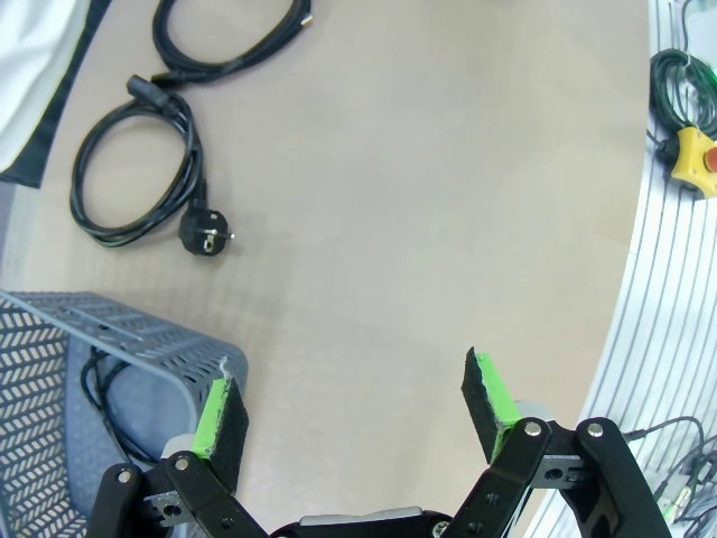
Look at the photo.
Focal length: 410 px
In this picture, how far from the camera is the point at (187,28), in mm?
330 mm
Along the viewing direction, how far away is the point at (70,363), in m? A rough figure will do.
0.34 m
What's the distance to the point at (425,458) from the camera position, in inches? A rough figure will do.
13 in
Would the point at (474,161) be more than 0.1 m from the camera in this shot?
yep
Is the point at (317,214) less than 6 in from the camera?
nope
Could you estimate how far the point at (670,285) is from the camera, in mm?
446 mm
